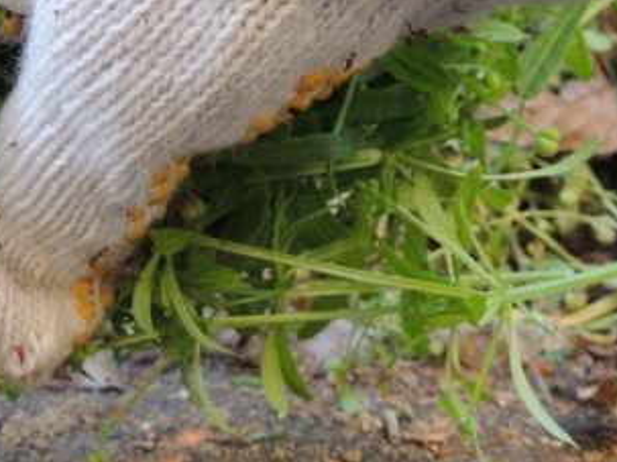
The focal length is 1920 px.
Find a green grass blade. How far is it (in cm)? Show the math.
Location: (528, 385)
Edges: (503, 312), (569, 444)
Span in pixels = √((569 − 503)² + (444 − 312)²) = 148 px
Physical span ≈ 3.4 cm
Distance = focal length × physical span / span in pixels = 1920 × 3.4 / 148 = 44.1 cm
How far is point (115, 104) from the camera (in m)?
0.412
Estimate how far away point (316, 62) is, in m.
0.407
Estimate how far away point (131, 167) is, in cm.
42.1
